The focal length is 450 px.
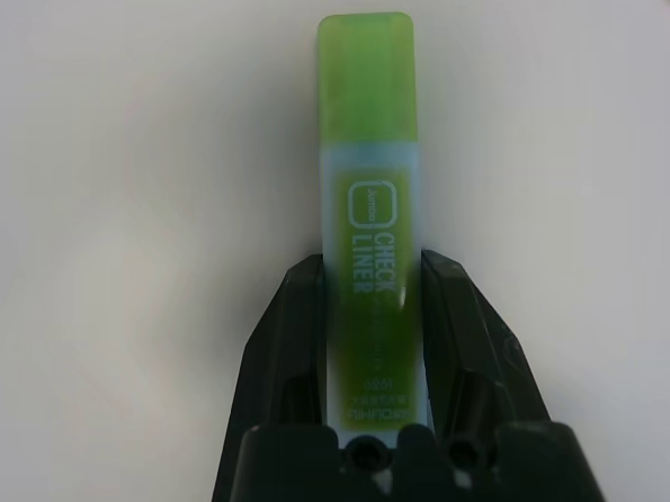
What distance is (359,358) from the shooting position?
0.348 ft

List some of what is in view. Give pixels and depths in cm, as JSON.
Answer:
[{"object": "flat light-green stick", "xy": [368, 218], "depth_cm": 10.4}]

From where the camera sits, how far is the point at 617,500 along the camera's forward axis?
0.115 m

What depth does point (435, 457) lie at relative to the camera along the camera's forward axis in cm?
6.0

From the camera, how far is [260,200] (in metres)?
0.128

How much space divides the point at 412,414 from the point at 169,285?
0.254 ft

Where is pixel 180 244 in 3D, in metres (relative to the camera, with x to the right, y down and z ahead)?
(-0.045, -0.002, 0.131)

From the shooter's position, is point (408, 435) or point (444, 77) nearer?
point (408, 435)

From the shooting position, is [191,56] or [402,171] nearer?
[402,171]

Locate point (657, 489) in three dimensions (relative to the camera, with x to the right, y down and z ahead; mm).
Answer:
(83, 62, 114)

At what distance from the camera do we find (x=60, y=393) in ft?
0.446

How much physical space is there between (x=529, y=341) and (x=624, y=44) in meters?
0.082

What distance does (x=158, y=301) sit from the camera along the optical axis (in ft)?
0.432

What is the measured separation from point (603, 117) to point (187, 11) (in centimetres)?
12.1

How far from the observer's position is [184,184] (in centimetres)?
13.2

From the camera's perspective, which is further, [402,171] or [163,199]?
[163,199]

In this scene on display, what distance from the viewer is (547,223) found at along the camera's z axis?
0.119m

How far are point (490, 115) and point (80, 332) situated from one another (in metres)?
0.135
